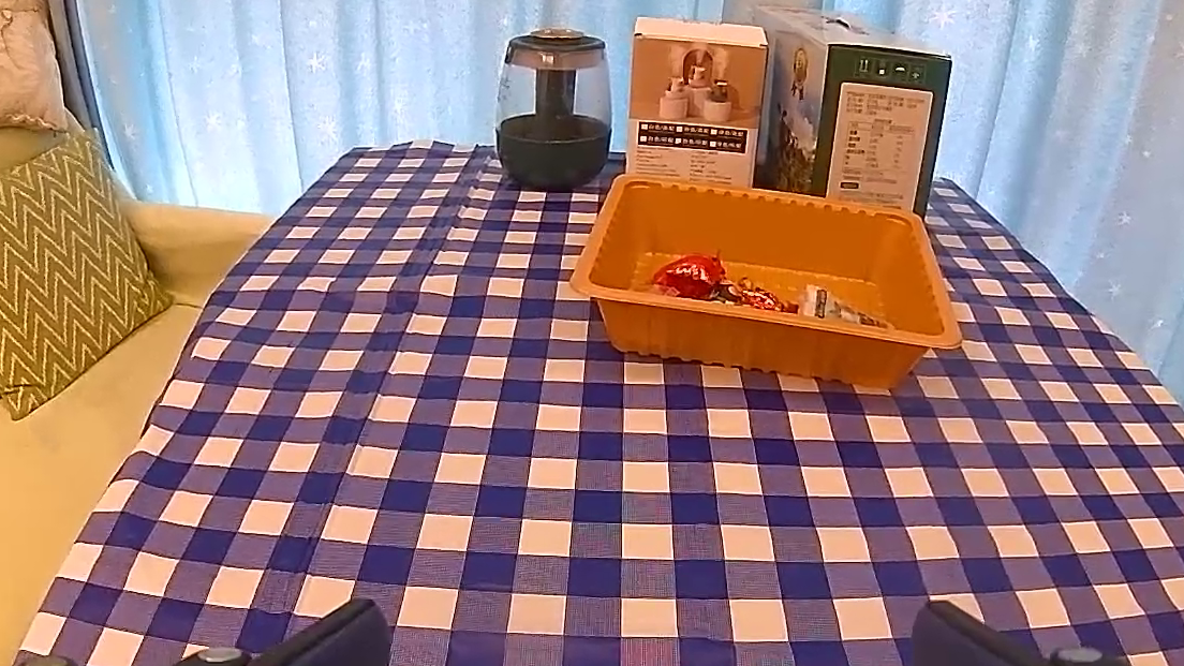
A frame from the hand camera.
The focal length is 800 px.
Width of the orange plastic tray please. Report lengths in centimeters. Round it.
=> Around 27 centimeters
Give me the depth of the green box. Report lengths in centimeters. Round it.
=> Around 68 centimeters
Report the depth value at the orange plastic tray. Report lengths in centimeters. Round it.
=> Around 68 centimeters
